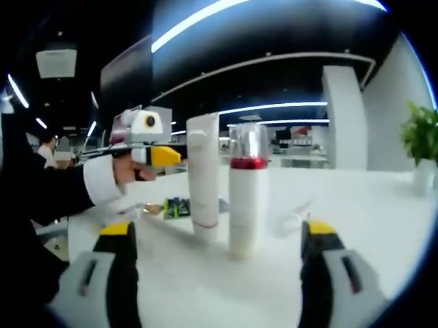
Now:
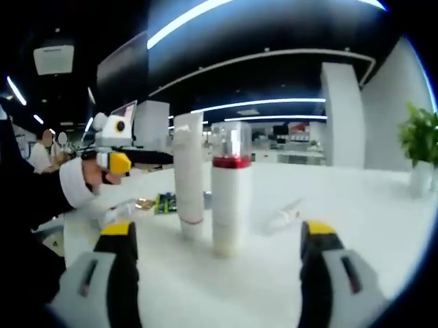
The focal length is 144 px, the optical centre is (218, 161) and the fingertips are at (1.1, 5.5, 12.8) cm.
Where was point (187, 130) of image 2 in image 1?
[202, 132]
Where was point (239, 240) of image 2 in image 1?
[256, 242]
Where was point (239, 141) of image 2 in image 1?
[257, 142]
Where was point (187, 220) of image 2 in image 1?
[201, 223]
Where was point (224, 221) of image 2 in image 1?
[242, 222]
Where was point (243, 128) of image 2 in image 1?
[261, 130]
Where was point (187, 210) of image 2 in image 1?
[201, 213]
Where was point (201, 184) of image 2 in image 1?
[216, 188]
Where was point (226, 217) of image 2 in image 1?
[244, 218]
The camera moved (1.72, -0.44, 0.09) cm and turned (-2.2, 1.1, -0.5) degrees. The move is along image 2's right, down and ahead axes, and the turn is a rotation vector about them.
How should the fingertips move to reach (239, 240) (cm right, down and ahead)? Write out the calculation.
In image 1: (256, 242)
Lens distortion: too large to triangulate
Estimated depth ~ 16.2 cm
Right of the camera ~ 2.7 cm
Down from the camera ~ 10.1 cm
From the fingertips = (right, down, depth) - fingertips = (2.7, 10.1, 16.2) - (1.1, 5.5, 12.8) = (1.6, 4.6, 3.4) cm
Is that point where the fingertips would close? no
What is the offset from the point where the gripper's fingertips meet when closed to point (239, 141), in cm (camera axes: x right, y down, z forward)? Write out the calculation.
In image 1: (257, 142)
Lens distortion: too large to triangulate
Estimated depth ~ 14.9 cm
Right of the camera = (x - centre x) * depth / focal length = (239 - 218) * 14.9 / 144 = 2.2 cm
Down from the camera = (y - centre y) * depth / focal length = (141 - 161) * 14.9 / 144 = -2.1 cm
From the fingertips = (right, down, depth) - fingertips = (2.2, -2.1, 14.9) - (1.1, 5.5, 12.8) = (1.1, -7.6, 2.1) cm
Is that point where the fingertips would close? no
